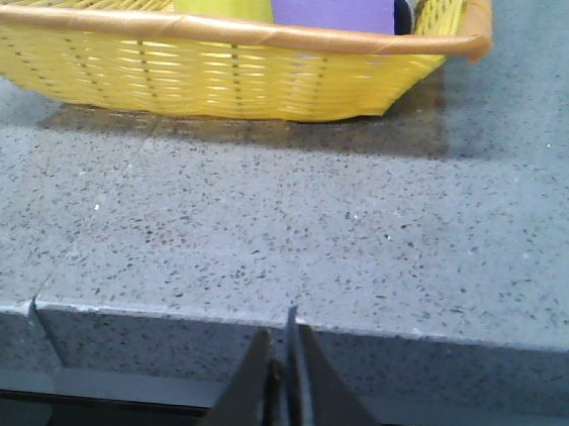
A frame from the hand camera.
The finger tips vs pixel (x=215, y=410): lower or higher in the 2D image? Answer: Higher.
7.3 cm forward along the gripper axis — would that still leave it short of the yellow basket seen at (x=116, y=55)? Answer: Yep.
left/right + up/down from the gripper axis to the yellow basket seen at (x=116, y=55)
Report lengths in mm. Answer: left 81; up 65
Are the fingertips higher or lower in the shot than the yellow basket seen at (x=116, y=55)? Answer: Lower.
